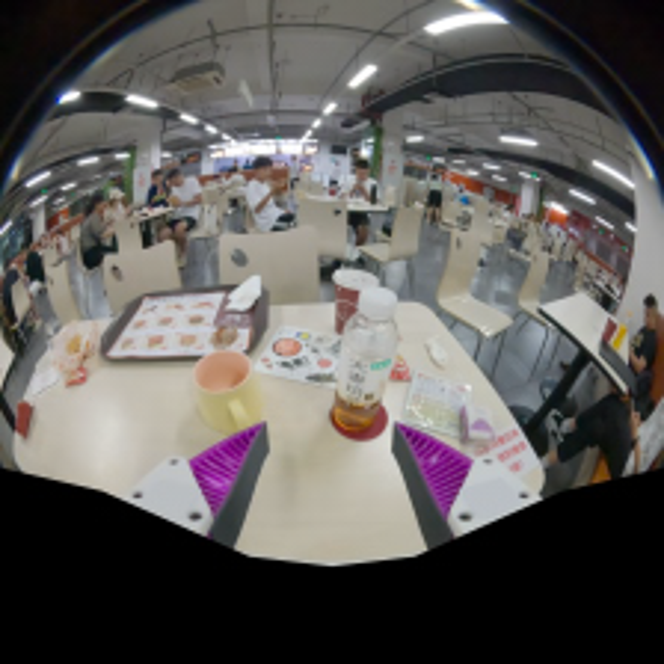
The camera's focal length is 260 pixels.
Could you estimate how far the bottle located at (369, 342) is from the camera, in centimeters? 26.9
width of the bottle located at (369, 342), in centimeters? 5.7
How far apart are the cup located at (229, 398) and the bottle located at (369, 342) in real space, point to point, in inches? 7.2
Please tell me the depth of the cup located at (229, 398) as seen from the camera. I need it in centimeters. 29.7
